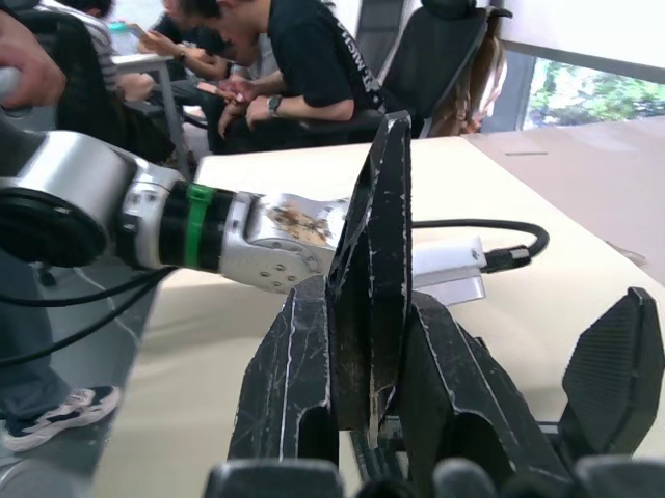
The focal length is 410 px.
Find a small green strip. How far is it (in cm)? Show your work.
Position in the image: (200, 196)
Edges: (185, 263), (202, 186)
Apparent size = √((202 − 185)² + (263 − 186)²) = 79 px
Physical size ≈ 4.8 cm
Distance = focal length × physical size / apparent size = 410 × 4.8 / 79 = 24.9 cm
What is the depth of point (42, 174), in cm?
21.1
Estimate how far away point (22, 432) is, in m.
0.935
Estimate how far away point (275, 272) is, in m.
0.256
